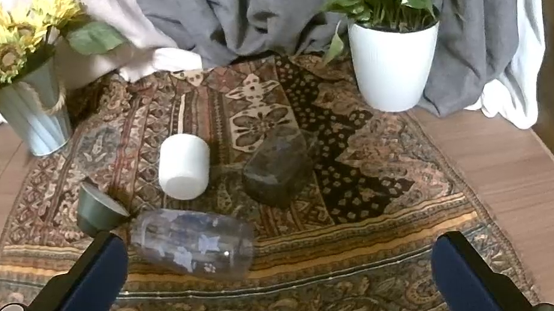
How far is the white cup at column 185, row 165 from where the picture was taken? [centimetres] 45
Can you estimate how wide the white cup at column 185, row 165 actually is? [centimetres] 7
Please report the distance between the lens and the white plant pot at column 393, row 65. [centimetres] 51
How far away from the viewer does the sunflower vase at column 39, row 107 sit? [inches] 20
